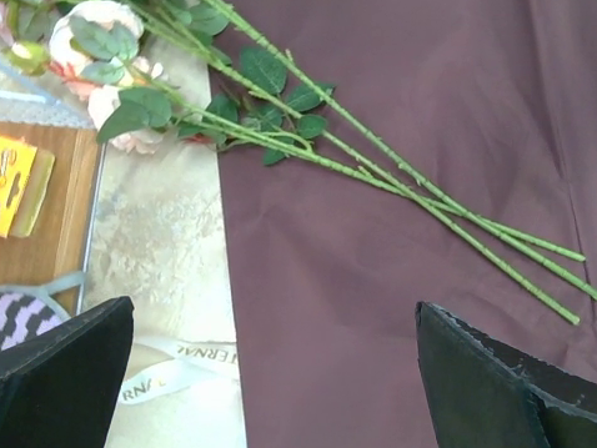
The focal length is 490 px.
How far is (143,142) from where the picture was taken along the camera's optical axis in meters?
0.389

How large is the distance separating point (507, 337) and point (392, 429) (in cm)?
11.3

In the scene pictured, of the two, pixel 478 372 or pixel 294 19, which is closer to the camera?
pixel 478 372

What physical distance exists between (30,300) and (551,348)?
402mm

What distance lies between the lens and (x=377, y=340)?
37.6 centimetres

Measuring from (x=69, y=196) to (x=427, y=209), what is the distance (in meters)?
0.291

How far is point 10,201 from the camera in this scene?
0.354 metres

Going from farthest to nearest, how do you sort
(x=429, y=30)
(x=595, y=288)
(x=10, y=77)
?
(x=10, y=77) → (x=429, y=30) → (x=595, y=288)

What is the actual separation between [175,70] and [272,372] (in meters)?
0.266

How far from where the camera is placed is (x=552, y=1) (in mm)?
392

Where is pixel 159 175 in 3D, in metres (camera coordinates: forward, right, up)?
(0.410, -0.117, 0.041)

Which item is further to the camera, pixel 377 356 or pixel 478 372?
pixel 377 356

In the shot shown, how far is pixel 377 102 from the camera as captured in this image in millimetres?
397

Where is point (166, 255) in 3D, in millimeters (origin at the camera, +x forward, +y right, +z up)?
(402, -109, -26)

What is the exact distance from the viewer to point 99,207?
41.2cm

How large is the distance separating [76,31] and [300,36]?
17.5 centimetres

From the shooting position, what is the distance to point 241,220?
0.397 metres

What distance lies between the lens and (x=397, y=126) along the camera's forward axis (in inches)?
15.48

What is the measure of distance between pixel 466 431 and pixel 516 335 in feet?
0.977

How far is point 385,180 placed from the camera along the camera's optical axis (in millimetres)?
388

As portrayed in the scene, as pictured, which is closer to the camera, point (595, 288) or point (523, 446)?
point (523, 446)

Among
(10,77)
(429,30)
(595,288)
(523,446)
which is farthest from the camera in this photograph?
(10,77)

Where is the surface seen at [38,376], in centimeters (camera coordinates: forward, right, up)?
(9.3, -5.0, -2.9)
